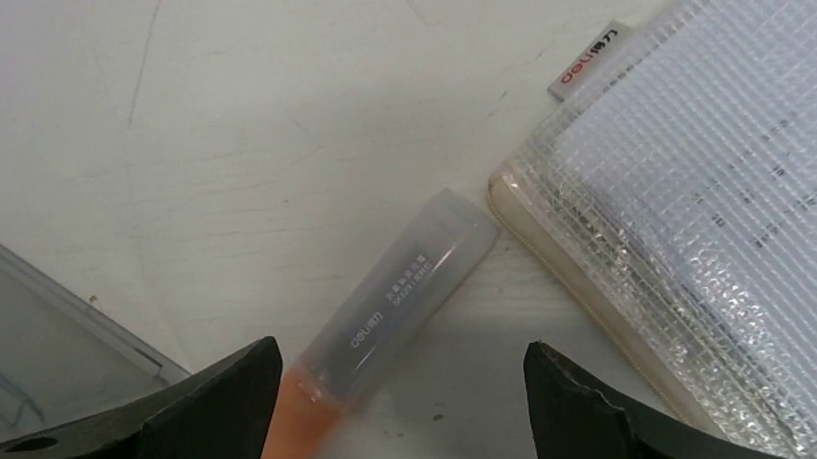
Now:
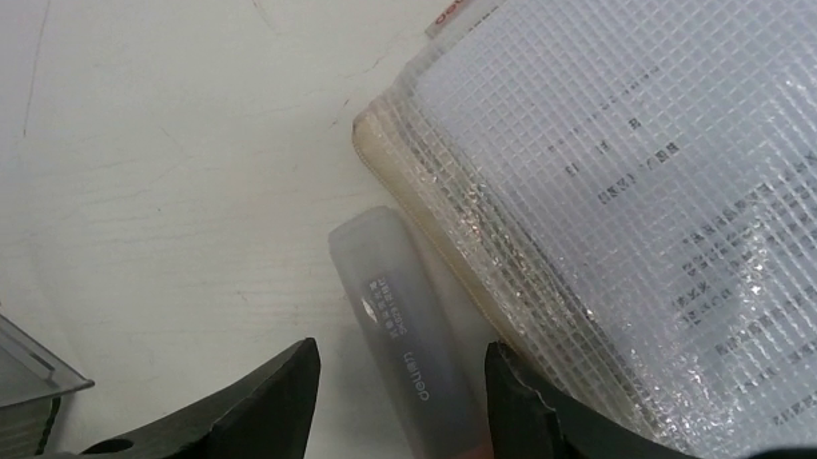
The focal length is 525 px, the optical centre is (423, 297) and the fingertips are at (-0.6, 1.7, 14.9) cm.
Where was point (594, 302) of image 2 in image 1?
[755, 341]
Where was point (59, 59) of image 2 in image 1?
[174, 46]
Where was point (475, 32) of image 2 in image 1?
[612, 91]
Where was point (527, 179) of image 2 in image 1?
[680, 232]
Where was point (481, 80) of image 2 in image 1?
[622, 137]
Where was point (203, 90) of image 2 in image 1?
[340, 80]
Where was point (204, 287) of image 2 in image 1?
[335, 281]
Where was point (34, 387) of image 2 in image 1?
[147, 384]
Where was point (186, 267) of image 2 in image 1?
[314, 260]
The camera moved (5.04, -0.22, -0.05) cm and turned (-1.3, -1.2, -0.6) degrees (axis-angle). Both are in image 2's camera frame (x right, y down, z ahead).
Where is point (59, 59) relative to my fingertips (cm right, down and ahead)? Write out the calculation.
Match in image 1: (174, 46)
Lens distortion: small
Corrected for the turn = (174, 46) rotated by (1.3, 1.2, 0.6) degrees = (187, 31)
Parallax in x = 187 - 59 = 128 px
Pixels from centre = 187 - 423 = -236 px
Depth = (focal length · move right - pixels from centre · move ahead) / parallax = (525 · 5.04 - (-236) · (-0.05)) / 128 = (2646 - 11.8) / 128 = 2634.2 / 128 = 20.6 cm
Right of the camera ≈ -14.5 cm
Down from the camera ≈ -9.5 cm
Offset = (right, down, depth) - fingertips = (-14.5, -9.5, 20.6) - (-0.6, 1.7, 14.9) = (-13.9, -11.2, 5.7) cm
Would closing now pinch that exact spot? no
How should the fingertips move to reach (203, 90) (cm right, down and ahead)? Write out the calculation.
Match in image 1: (340, 80)
Lens distortion: small
Corrected for the turn = (340, 80) rotated by (1.3, 1.2, 0.6) degrees = (353, 66)
Parallax in x = 353 - 203 = 150 px
Pixels from centre = 353 - 423 = -70 px
Depth = (focal length · move right - pixels from centre · move ahead) / parallax = (525 · 5.04 - (-70) · (-0.05)) / 150 = (2646 - 3.5) / 150 = 2642.5 / 150 = 17.6 cm
Right of the camera = (x - centre x) · depth / focal length = (203 - 423) · 17.6 / 525 = -7.4 cm
Down from the camera = (y - centre y) · depth / focal length = (90 - 297) · 17.6 / 525 = -6.9 cm
Offset = (right, down, depth) - fingertips = (-7.4, -6.9, 17.6) - (-0.6, 1.7, 14.9) = (-6.8, -8.6, 2.7) cm
Would closing now pinch that exact spot? no
